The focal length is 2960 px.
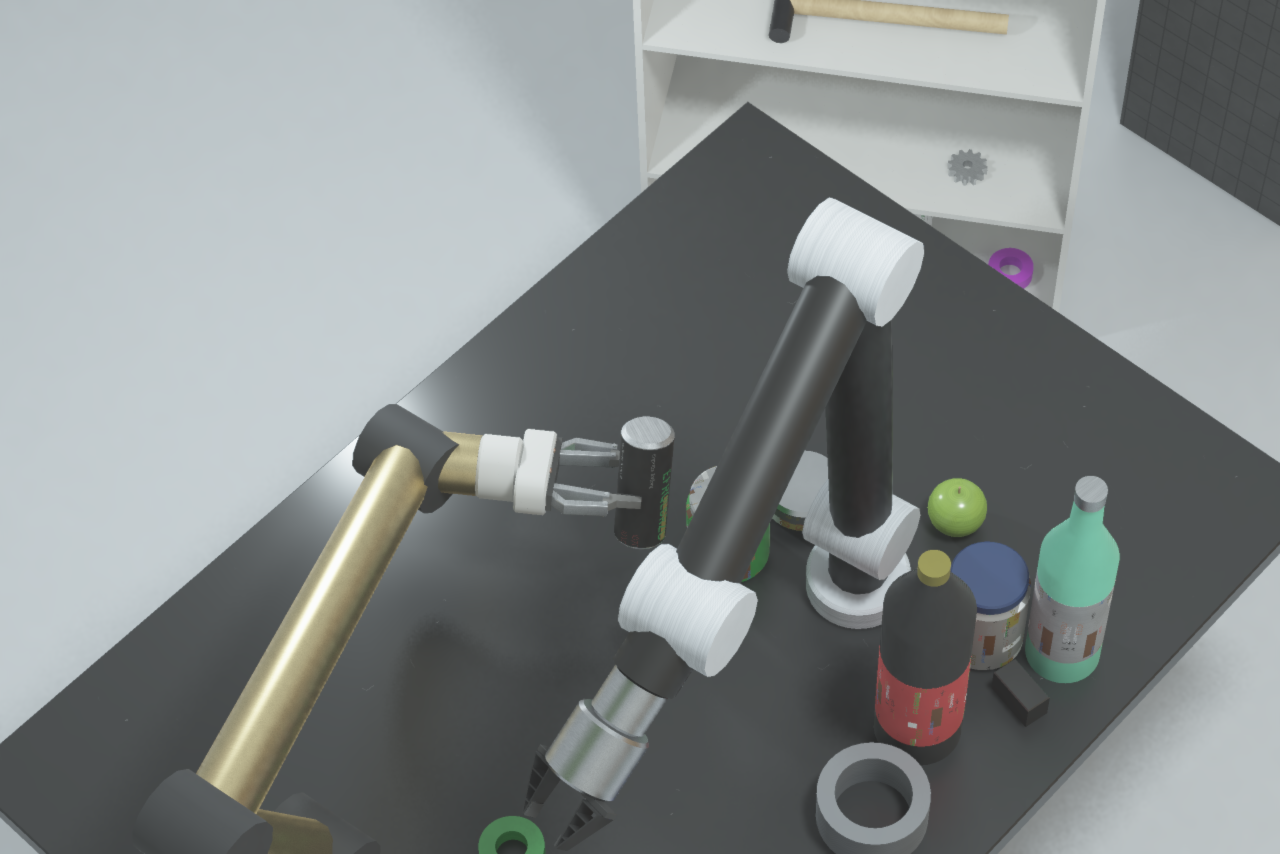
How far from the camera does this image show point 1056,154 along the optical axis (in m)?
3.872

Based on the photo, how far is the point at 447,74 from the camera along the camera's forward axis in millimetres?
4321

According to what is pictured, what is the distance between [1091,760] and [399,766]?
106.4cm

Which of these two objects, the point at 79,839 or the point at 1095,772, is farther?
the point at 1095,772

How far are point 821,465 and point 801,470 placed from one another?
2.2 cm

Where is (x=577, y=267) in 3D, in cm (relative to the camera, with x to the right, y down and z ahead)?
(-7.0, -17.8, 331.0)

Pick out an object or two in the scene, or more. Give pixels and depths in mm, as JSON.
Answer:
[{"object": "jar", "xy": [995, 601], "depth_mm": 2910}]

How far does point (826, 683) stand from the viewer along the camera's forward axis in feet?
9.853

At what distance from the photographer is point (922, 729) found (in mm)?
2886

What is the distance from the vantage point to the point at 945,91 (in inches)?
155.02

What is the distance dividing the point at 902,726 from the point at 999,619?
0.475ft

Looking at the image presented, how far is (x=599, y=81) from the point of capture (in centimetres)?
430.6

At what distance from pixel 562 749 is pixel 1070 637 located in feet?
2.092

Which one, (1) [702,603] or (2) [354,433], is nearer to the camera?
(1) [702,603]

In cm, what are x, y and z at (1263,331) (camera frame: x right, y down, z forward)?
(84.6, -13.0, 402.2)

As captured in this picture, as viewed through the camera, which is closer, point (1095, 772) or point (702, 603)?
point (702, 603)

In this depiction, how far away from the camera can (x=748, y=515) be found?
2.499m

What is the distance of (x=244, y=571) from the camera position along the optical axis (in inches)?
121.94
